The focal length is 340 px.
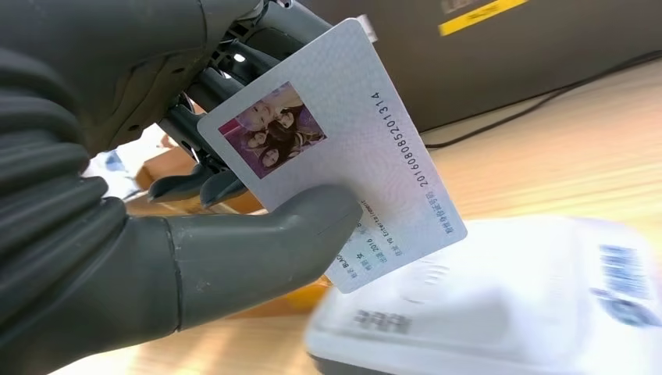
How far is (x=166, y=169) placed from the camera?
11.39 inches

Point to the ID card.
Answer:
[336, 156]
